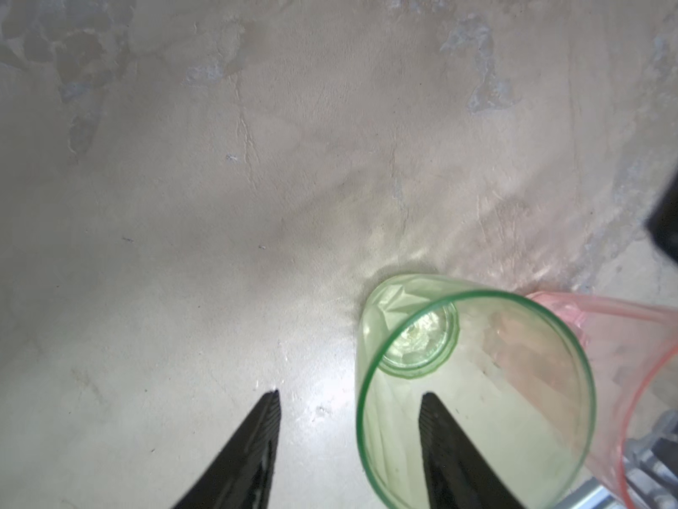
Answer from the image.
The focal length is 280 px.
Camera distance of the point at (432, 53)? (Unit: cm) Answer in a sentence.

The point at (432, 53) sits 16.8 centimeters from the camera.

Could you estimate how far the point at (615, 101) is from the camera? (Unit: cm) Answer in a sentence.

The point at (615, 101) is at a depth of 17.4 centimeters.

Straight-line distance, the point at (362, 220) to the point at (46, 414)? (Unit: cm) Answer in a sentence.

The estimated distance from the point at (46, 414) to the point at (362, 220) is 22.8 centimeters.

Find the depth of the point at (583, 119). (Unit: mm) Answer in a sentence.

The distance between the lens and the point at (583, 119) is 175 millimeters.

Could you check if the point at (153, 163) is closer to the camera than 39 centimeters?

yes

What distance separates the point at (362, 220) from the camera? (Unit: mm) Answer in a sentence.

In this image, the depth of the point at (362, 220) is roughly 178 millimeters.

